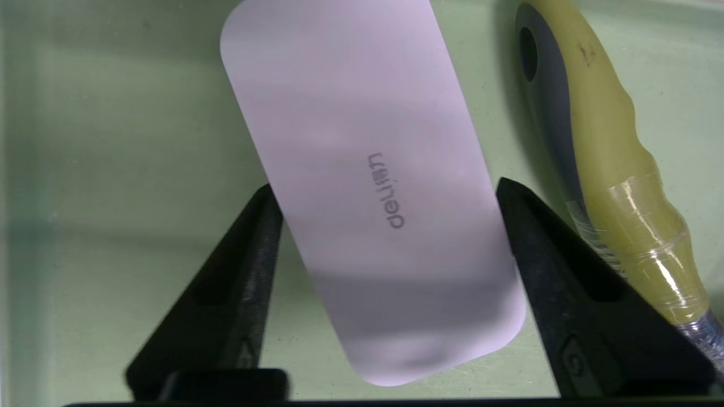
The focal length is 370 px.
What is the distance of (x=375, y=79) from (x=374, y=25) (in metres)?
0.01

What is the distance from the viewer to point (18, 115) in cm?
12.9

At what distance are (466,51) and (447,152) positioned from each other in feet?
0.18

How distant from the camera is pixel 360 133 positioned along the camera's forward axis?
0.316 feet

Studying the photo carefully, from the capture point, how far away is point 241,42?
9.4cm

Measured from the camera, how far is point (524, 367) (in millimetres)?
153

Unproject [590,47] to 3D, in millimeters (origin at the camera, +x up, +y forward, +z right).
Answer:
(45, 107, 69)

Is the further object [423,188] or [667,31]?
[667,31]

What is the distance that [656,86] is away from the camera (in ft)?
0.44

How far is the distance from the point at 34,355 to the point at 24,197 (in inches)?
2.58

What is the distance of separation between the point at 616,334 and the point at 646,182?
69mm

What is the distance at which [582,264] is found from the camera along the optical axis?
8.1 cm

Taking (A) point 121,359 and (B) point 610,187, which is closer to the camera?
(B) point 610,187

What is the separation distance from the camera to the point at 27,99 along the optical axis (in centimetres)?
12.9

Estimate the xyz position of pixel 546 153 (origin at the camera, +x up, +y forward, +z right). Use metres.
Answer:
(0.016, 0.124, 0.064)

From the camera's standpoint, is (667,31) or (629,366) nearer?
(629,366)

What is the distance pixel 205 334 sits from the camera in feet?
0.22
